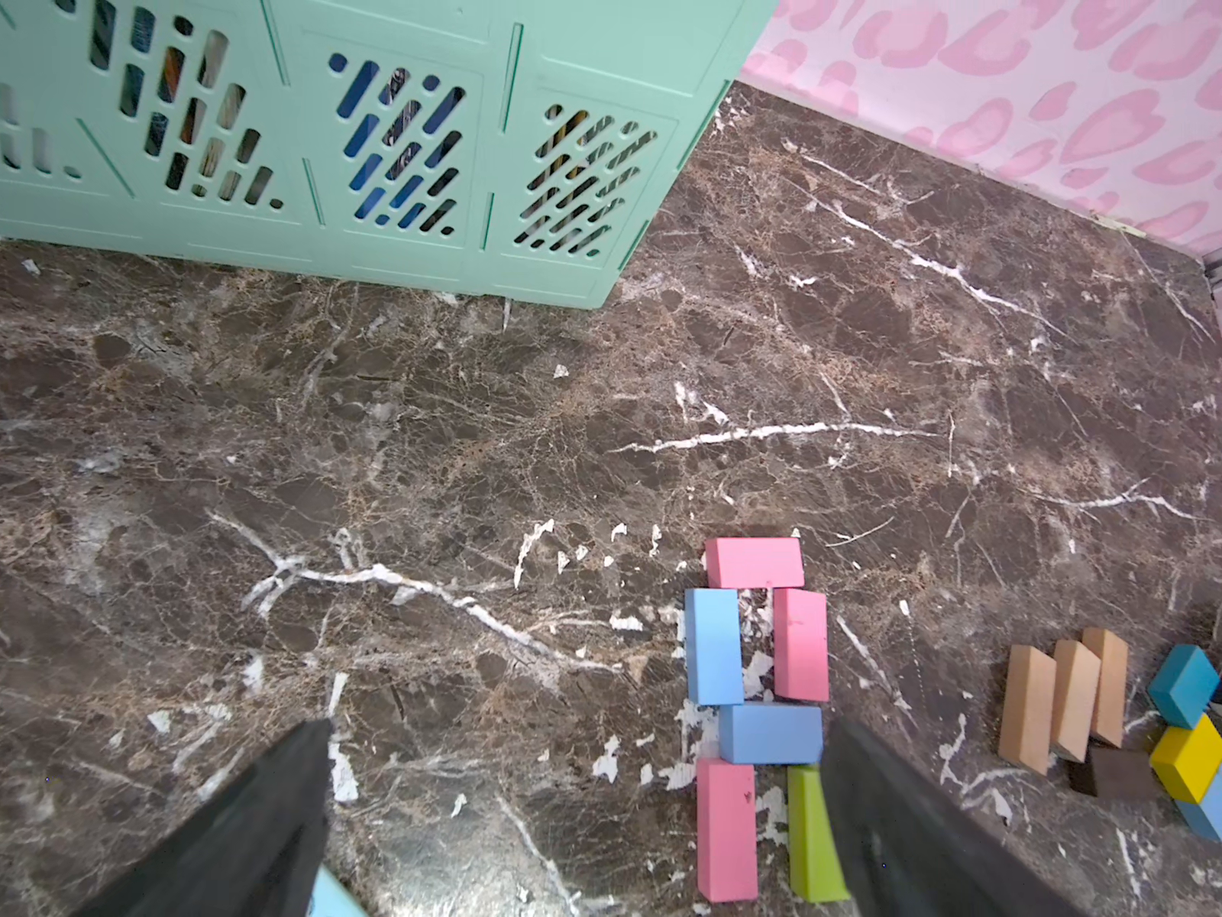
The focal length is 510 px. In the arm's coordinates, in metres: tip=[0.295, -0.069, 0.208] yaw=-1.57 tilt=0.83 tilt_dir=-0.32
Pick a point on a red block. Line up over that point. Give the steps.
Red block: pixel (725, 781)
Where the gripper would land: (462, 672)
Error right in the picture ~ 0.144 m
Error up in the picture ~ -0.055 m
Picture right, in the arm's axes = (cos(yaw), sin(yaw)) = (cos(-1.57), sin(-1.57)) = (0.001, -1.000)
Picture up, in the arm's axes = (-sin(yaw), cos(yaw)) = (1.000, 0.001)
Move = error right * picture right + error up * picture up = 0.144 * (0.001, -1.000) + (-0.055) * (1.000, 0.001) = (-0.055, -0.144) m
Target = tip + move = (0.295, -0.069) + (-0.055, -0.144) = (0.240, -0.213) m
Distance to move = sqrt((-0.055)**2 + (-0.144)**2) = 0.154 m
Lined up already (within 0.02 m)? 0.154 >= 0.02, so no
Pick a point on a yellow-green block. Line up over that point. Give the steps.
Yellow-green block: pixel (817, 880)
Where the gripper would land: (462, 672)
Error right in the picture ~ 0.197 m
Error up in the picture ~ -0.104 m
Picture right, in the arm's axes = (cos(yaw), sin(yaw)) = (cos(-1.57), sin(-1.57)) = (0.001, -1.000)
Picture up, in the arm's axes = (-sin(yaw), cos(yaw)) = (1.000, 0.001)
Move = error right * picture right + error up * picture up = 0.197 * (0.001, -1.000) + (-0.104) * (1.000, 0.001) = (-0.104, -0.197) m
Target = tip + move = (0.295, -0.069) + (-0.104, -0.197) = (0.191, -0.266) m
Distance to move = sqrt((-0.104)**2 + (-0.197)**2) = 0.223 m
Lined up already (within 0.02 m)? 0.223 >= 0.02, so no
